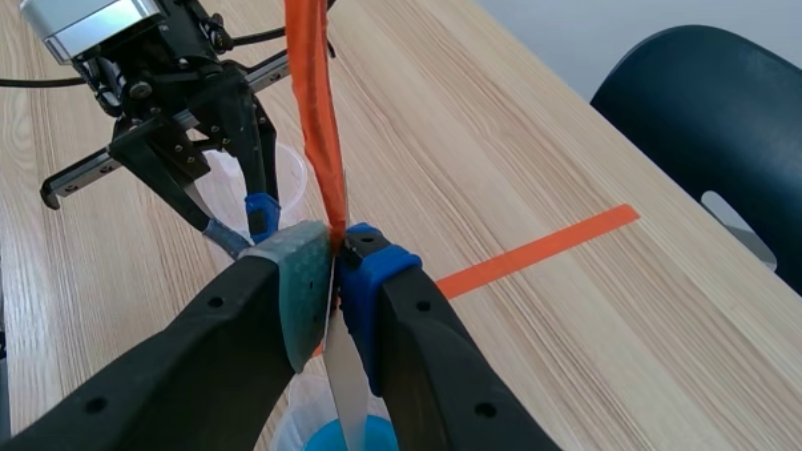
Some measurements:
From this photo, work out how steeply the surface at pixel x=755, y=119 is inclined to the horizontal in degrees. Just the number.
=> 50
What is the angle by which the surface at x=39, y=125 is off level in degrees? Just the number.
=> 0
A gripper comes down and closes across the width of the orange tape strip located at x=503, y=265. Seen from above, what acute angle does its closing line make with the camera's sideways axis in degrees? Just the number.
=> 62
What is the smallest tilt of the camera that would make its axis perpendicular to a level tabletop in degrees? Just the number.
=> 37
